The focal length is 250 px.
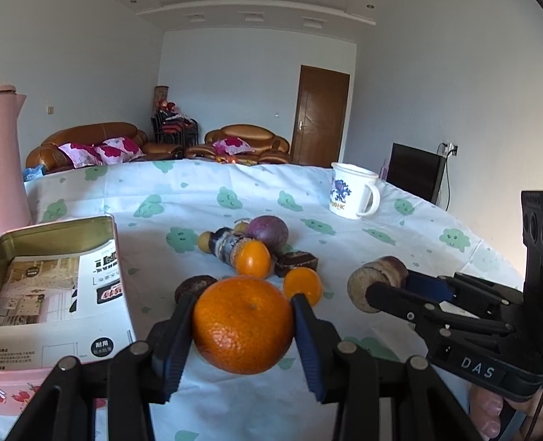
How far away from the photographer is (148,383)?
0.057m

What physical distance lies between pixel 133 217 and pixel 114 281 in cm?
17.2

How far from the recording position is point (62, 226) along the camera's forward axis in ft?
0.674

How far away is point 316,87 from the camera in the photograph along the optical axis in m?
3.929

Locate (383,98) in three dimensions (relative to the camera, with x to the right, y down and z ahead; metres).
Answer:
(1.474, -1.575, 2.729)

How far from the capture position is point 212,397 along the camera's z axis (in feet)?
0.404

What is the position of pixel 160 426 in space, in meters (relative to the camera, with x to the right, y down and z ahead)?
(-0.059, 0.117, 0.095)

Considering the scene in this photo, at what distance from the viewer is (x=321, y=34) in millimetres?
3498

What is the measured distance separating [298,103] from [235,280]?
447.7 centimetres

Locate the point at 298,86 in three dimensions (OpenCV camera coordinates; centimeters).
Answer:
(52.4, -234.5, 393.3)

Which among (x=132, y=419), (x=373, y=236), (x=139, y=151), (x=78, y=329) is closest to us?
(x=132, y=419)

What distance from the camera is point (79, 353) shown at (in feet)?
0.394

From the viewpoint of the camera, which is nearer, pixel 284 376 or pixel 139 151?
pixel 284 376

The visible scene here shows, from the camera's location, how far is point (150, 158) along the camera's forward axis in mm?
2774

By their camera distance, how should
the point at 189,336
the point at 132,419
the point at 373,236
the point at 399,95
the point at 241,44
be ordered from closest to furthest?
the point at 132,419 < the point at 189,336 < the point at 373,236 < the point at 399,95 < the point at 241,44

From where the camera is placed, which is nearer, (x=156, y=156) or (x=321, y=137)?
(x=156, y=156)

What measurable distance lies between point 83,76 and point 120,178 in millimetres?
3157

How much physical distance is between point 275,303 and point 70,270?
23.4 centimetres

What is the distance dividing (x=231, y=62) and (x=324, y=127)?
201.4 cm

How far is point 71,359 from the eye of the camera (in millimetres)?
53

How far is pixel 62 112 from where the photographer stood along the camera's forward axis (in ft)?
6.261

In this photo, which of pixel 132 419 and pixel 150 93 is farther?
pixel 150 93

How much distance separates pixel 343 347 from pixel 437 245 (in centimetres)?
43.5
